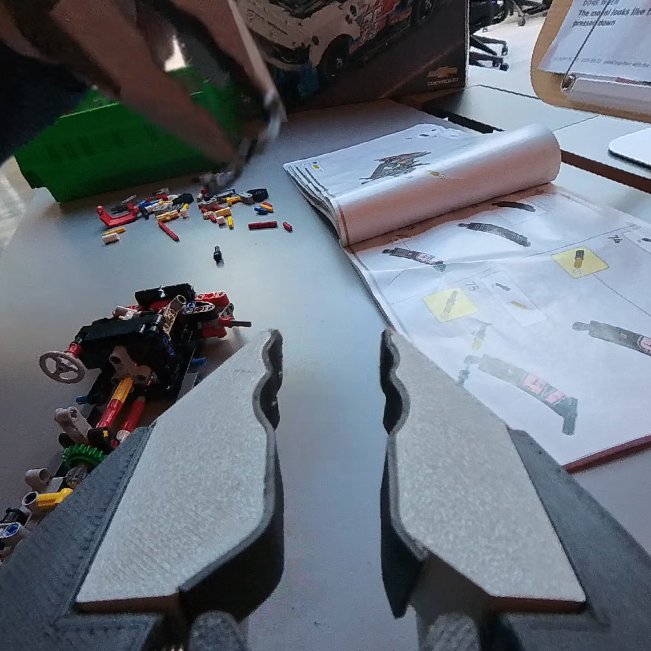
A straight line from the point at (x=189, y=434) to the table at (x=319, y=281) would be 11.2 inches long.
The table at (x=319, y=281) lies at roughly 14.5 inches from the camera.
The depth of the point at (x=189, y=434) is 3.6 inches.
